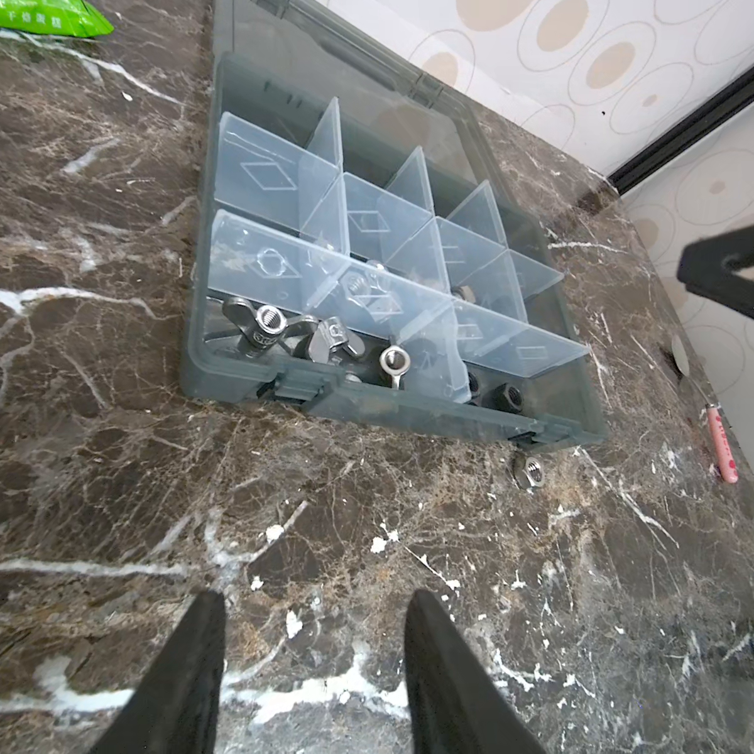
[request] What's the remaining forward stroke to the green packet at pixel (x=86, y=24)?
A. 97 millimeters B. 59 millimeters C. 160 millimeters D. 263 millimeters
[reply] D
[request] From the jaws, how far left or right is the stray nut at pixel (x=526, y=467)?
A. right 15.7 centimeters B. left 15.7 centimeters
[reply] A
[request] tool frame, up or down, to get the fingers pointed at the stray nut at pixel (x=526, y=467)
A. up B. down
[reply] B
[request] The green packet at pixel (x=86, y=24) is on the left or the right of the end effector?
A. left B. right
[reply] A
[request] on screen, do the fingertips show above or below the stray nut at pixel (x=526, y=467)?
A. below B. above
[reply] A
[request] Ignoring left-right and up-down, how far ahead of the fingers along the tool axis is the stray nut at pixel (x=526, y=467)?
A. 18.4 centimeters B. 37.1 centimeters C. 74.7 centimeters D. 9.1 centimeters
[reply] A
